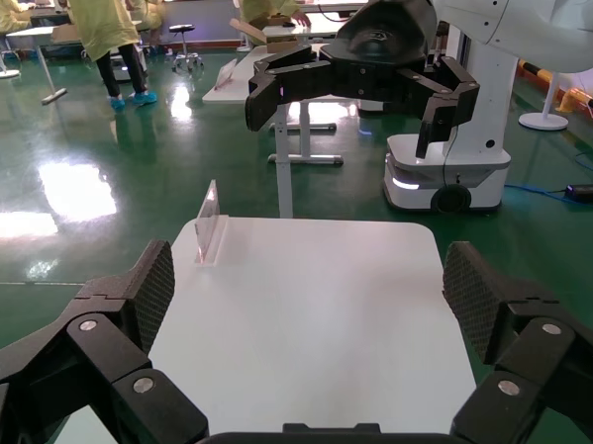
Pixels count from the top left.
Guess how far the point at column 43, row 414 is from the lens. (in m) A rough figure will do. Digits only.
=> 0.10
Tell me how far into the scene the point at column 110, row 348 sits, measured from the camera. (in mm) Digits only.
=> 95
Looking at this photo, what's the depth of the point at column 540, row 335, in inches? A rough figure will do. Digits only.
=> 4
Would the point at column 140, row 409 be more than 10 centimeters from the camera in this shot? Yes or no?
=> no
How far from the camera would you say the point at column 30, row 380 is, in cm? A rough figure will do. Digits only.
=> 9
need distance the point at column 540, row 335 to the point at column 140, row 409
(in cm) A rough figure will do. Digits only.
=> 9
